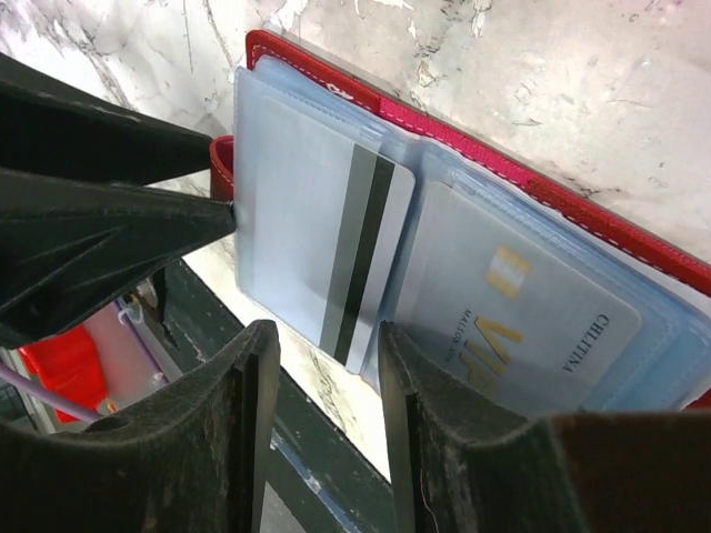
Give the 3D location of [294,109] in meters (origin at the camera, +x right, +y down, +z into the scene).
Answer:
(-0.017, -0.045, 0.137)

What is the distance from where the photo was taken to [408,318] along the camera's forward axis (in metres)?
0.140

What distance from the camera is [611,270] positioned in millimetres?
94

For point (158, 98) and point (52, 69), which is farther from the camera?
point (52, 69)

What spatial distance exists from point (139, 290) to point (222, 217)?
0.205m

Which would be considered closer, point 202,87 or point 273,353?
point 273,353

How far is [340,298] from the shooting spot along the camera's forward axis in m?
0.158

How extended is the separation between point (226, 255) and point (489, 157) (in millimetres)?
163

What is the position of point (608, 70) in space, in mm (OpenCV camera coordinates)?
(46, -36, 88)

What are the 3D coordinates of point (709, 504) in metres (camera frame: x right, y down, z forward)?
(0.022, 0.015, 0.030)

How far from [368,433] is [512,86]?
15.2cm

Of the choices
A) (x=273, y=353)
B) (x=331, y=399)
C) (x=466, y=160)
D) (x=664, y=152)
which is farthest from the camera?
(x=331, y=399)

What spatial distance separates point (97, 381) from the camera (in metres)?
0.713

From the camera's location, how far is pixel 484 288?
0.377 ft

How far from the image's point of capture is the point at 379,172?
0.408 ft

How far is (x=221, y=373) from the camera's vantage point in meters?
0.097

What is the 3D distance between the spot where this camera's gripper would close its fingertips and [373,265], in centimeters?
2.6

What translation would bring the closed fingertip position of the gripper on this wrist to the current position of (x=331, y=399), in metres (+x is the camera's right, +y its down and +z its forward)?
(-0.002, 0.040, 0.067)

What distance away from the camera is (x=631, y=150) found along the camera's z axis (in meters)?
0.090

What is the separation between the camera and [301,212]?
0.152 metres

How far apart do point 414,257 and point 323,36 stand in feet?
0.220

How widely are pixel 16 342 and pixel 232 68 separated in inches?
4.79

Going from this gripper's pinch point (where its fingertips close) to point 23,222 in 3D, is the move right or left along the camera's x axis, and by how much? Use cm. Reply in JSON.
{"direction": "left", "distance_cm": 8.8}

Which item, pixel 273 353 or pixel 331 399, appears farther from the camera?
pixel 331 399

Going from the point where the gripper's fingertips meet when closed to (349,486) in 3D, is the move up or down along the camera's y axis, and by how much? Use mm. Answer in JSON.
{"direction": "down", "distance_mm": 90}

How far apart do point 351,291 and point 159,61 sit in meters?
0.145

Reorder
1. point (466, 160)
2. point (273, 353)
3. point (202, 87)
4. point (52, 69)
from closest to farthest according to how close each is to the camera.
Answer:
1. point (466, 160)
2. point (273, 353)
3. point (202, 87)
4. point (52, 69)
